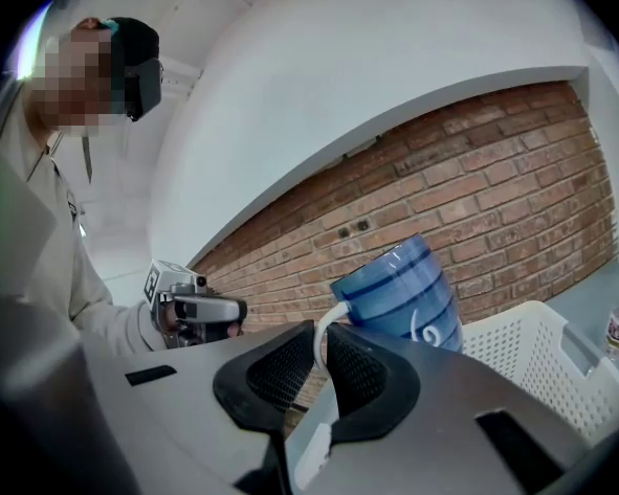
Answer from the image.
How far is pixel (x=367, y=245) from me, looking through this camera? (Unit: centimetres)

50.7cm, roughly.

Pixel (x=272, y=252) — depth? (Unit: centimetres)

75.3cm.

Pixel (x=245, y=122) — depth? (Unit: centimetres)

Maybe 52.1cm.

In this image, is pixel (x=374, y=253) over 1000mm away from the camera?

No

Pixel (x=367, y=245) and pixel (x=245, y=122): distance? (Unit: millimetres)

Roughly 674mm.

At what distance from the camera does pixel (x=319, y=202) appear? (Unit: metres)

The depth is 0.572m.

